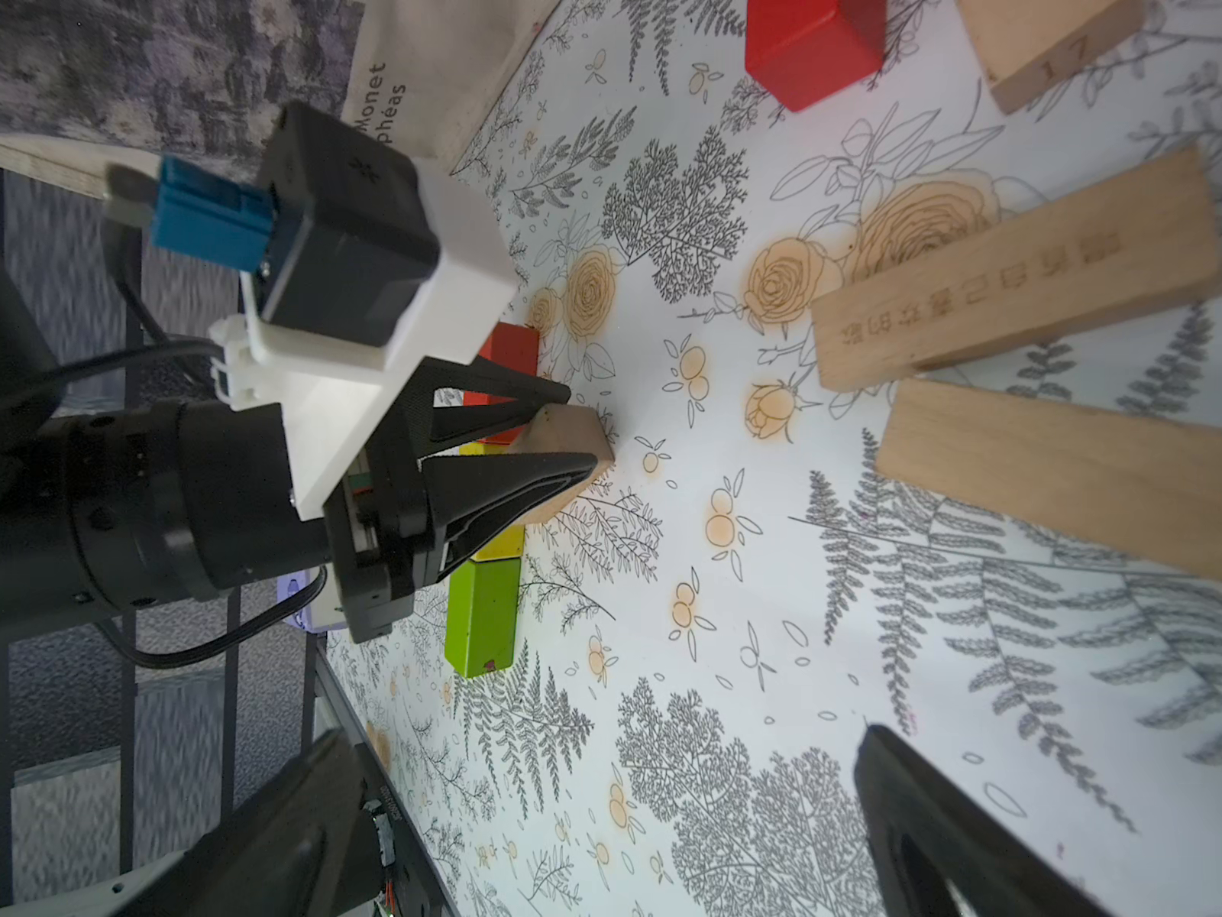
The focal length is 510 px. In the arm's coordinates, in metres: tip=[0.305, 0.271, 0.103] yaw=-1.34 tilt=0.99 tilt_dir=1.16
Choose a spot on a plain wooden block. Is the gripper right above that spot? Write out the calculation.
Plain wooden block: pixel (1200, 498)
Where the gripper would land: (843, 657)
Offset right in the picture ≈ 0.072 m
Offset up in the picture ≈ 0.045 m
Picture right, in the arm's axes = (cos(yaw), sin(yaw)) = (cos(-1.34), sin(-1.34)) = (0.229, -0.973)
Picture up, in the arm's axes = (-sin(yaw), cos(yaw)) = (0.973, 0.229)
Move = offset right * picture right + offset up * picture up = 0.072 * (0.229, -0.973) + 0.045 * (0.973, 0.229) = (0.060, -0.060) m
Target = tip + move = (0.305, 0.271) + (0.060, -0.060) = (0.365, 0.211) m
Distance to move = sqrt(0.060^2 + (-0.060)^2) = 0.085 m
Lined up (within 0.02 m)? 0.085 >= 0.02, so no
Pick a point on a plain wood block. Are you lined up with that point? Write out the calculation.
Plain wood block: pixel (1037, 40)
Where the gripper would land: (843, 657)
Offset right in the picture ≈ 0.053 m
Offset up in the picture ≈ 0.138 m
Picture right, in the arm's axes = (cos(yaw), sin(yaw)) = (cos(-1.34), sin(-1.34)) = (0.229, -0.973)
Picture up, in the arm's axes = (-sin(yaw), cos(yaw)) = (0.973, 0.229)
Move = offset right * picture right + offset up * picture up = 0.053 * (0.229, -0.973) + 0.138 * (0.973, 0.229) = (0.146, -0.020) m
Target = tip + move = (0.305, 0.271) + (0.146, -0.020) = (0.451, 0.251) m
Distance to move = sqrt(0.146^2 + (-0.020)^2) = 0.147 m
Lined up (within 0.02 m)? 0.147 >= 0.02, so no
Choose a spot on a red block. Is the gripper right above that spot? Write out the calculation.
Red block: pixel (813, 43)
Where the gripper would land: (843, 657)
Offset right in the picture ≈ 0.008 m (measured in the arm's xy plane; from this camera angle, the point appears left of the landing spot)
Offset up in the picture ≈ 0.160 m
Picture right, in the arm's axes = (cos(yaw), sin(yaw)) = (cos(-1.34), sin(-1.34)) = (0.229, -0.973)
Picture up, in the arm's axes = (-sin(yaw), cos(yaw)) = (0.973, 0.229)
Move = offset right * picture right + offset up * picture up = 0.008 * (0.229, -0.973) + 0.160 * (0.973, 0.229) = (0.158, 0.029) m
Target = tip + move = (0.305, 0.271) + (0.158, 0.029) = (0.463, 0.300) m
Distance to move = sqrt(0.158^2 + 0.029^2) = 0.161 m
Lined up (within 0.02 m)? 0.161 >= 0.02, so no
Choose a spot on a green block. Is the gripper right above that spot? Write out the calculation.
Green block: pixel (482, 584)
Where the gripper would land: (843, 657)
Offset right in the picture ≈ -0.186 m
Offset up in the picture ≈ -0.001 m
Picture right, in the arm's axes = (cos(yaw), sin(yaw)) = (cos(-1.34), sin(-1.34)) = (0.229, -0.973)
Picture up, in the arm's axes = (-sin(yaw), cos(yaw)) = (0.973, 0.229)
Move = offset right * picture right + offset up * picture up = -0.186 * (0.229, -0.973) + (-0.001) * (0.973, 0.229) = (-0.044, 0.181) m
Target = tip + move = (0.305, 0.271) + (-0.044, 0.181) = (0.261, 0.452) m
Distance to move = sqrt((-0.044)^2 + 0.181^2) = 0.186 m
Lined up (within 0.02 m)? 0.186 >= 0.02, so no
